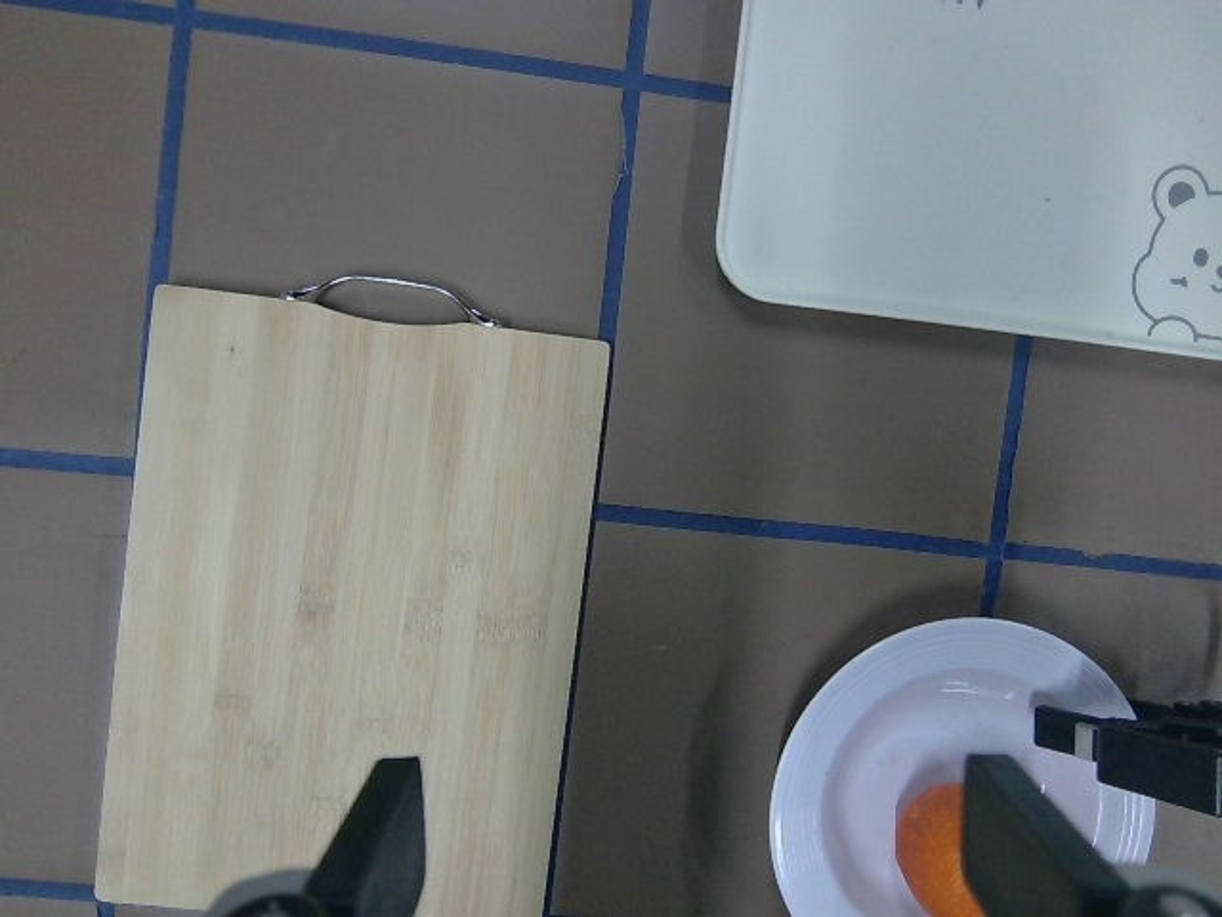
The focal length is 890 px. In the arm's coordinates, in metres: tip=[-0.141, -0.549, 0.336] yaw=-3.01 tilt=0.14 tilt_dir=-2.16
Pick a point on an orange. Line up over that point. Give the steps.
Orange: at (930, 820)
Spot straight below the gripper: (588, 559)
Gap right in the image: about 0.182 m
Gap up in the image: about -0.142 m
Image right, in the arm's axes = (cos(yaw), sin(yaw)) = (cos(-3.01), sin(-3.01)) = (-0.991, -0.131)
Image up, in the arm's axes = (-sin(yaw), cos(yaw)) = (0.131, -0.991)
Move = gap right * image right + gap up * image up = 0.182 * (-0.991, -0.131) + (-0.142) * (0.131, -0.991) = (-0.199, 0.117) m
New position = tip + move = (-0.141, -0.549) + (-0.199, 0.117) = (-0.340, -0.432) m
Length of the move = sqrt((-0.199)^2 + 0.117^2) = 0.231 m
Lined up before moving (within 0.02 m)? 0.231 >= 0.02, so no
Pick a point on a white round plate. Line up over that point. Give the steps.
White round plate: at (940, 692)
Spot straight below the gripper: (588, 559)
Gap right in the image: about 0.200 m
Gap up in the image: about -0.080 m
Image right, in the arm's axes = (cos(yaw), sin(yaw)) = (cos(-3.01), sin(-3.01)) = (-0.991, -0.131)
Image up, in the arm's axes = (-sin(yaw), cos(yaw)) = (0.131, -0.991)
Move = gap right * image right + gap up * image up = 0.200 * (-0.991, -0.131) + (-0.080) * (0.131, -0.991) = (-0.209, 0.053) m
New position = tip + move = (-0.141, -0.549) + (-0.209, 0.053) = (-0.350, -0.496) m
Length of the move = sqrt((-0.209)^2 + 0.053^2) = 0.216 m
Lined up before moving (within 0.02 m)? 0.216 >= 0.02, so no
